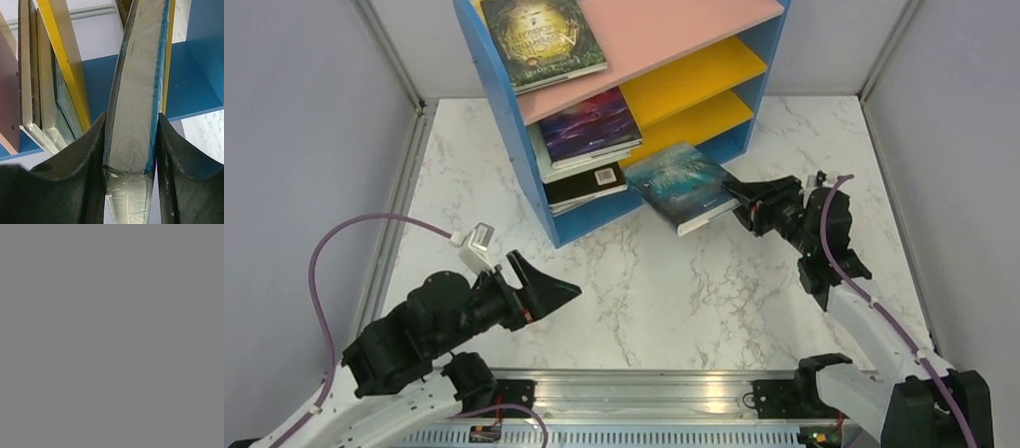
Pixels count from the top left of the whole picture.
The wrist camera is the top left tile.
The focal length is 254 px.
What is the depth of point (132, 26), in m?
0.146
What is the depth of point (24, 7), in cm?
36.8
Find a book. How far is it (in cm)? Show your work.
Pixel: (139, 87)
Endpoints: (112, 89), (161, 94)
Span in the image = √((161 - 112)² + (94 - 89)²) = 49 px
Real span ≈ 2.5 cm
Distance from the camera = focal length × real span / span in the image = 254 × 2.5 / 49 = 13.0 cm
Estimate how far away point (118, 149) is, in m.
0.110
